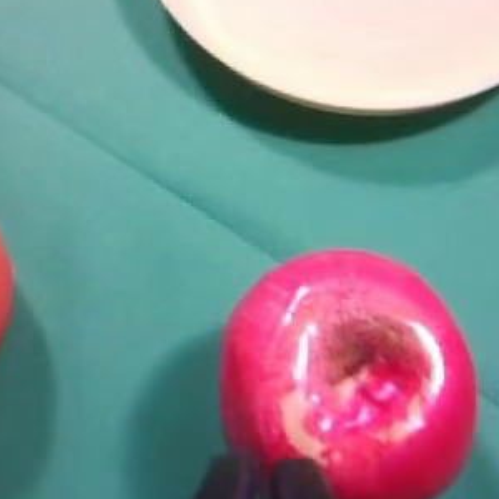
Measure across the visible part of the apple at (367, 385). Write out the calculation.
Real span ≈ 7.5 cm
Endpoints: (231, 314), (472, 441)
Span in pixels = √((472 − 231)² + (441 − 314)²) = 272 px
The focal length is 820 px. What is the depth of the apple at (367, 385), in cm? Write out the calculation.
Depth = focal length × real span / span in pixels = 820 × 7.5 / 272 = 22.6 cm
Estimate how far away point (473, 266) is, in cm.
30.0
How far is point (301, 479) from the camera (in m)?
0.108
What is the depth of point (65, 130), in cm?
31.8
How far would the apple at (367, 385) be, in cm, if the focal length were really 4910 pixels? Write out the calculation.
Depth = focal length × real span / span in pixels = 4910 × 7.5 / 272 = 135.4 cm
